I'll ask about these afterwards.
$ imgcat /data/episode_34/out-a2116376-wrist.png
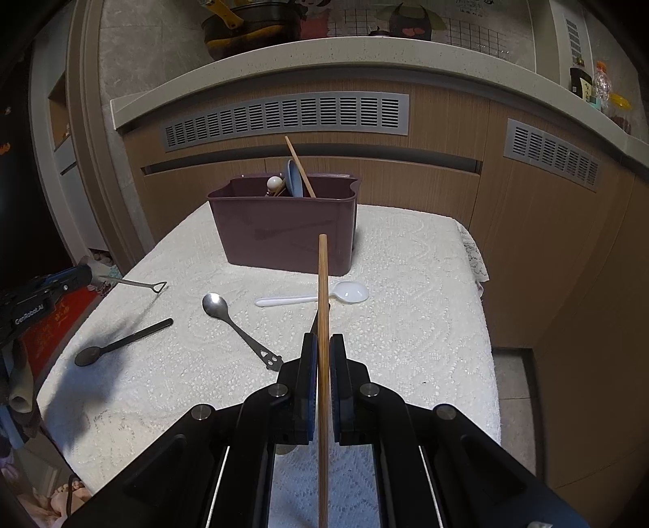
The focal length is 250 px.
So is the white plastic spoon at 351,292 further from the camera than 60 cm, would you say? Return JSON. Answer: {"answer": false}
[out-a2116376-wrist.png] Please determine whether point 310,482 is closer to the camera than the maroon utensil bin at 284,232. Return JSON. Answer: {"answer": true}
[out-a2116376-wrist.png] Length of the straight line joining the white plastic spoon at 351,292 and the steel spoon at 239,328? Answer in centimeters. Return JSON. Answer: {"answer_cm": 13.0}
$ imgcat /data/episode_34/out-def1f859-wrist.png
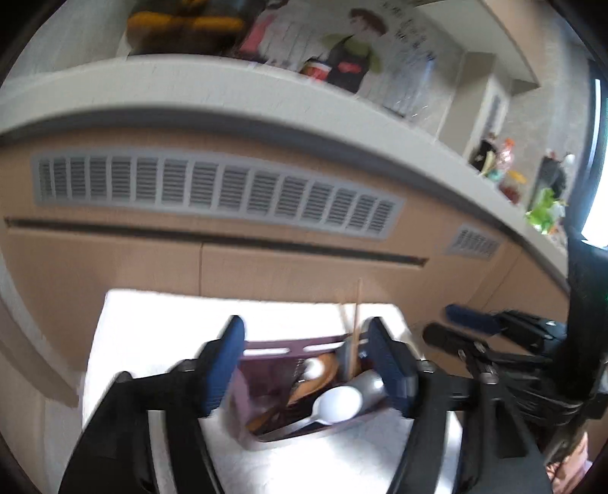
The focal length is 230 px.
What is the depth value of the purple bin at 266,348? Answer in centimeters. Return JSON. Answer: {"answer_cm": 20.2}
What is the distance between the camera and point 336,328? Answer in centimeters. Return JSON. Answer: {"answer_cm": 38.7}
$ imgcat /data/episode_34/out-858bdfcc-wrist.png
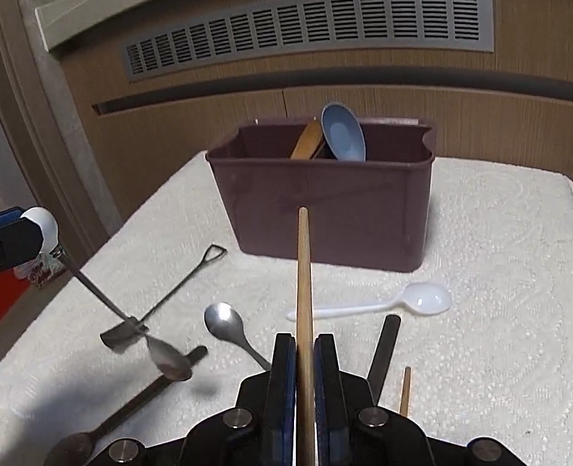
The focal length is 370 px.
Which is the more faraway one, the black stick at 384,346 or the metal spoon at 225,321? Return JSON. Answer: {"answer": "metal spoon"}
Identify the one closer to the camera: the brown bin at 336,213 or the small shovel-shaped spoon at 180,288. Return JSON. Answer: {"answer": "brown bin"}
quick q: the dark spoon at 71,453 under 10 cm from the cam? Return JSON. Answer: {"answer": false}
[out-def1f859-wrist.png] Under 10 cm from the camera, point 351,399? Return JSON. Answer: {"answer": false}
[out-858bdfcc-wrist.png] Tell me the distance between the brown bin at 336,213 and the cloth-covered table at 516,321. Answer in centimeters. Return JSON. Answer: {"answer_cm": 16.7}
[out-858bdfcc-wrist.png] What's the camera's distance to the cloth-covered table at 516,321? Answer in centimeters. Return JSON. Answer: {"answer_cm": 23.6}
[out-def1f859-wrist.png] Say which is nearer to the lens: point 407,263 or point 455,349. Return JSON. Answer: {"answer": "point 455,349"}
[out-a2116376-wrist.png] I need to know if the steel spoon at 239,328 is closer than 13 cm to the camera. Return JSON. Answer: {"answer": false}
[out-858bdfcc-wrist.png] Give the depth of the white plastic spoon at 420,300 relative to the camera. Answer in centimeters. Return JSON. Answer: {"answer_cm": 26.5}
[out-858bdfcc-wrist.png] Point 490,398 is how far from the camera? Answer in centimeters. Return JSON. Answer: {"answer_cm": 19.5}
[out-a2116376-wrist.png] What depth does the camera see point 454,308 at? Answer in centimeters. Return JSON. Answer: {"answer_cm": 26.1}
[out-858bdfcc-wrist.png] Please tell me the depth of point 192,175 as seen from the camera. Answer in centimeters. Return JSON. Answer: {"answer_cm": 53.4}
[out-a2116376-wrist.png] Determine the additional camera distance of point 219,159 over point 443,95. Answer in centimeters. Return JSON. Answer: {"answer_cm": 19.7}
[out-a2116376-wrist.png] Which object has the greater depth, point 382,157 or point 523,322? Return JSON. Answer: {"answer": "point 523,322"}
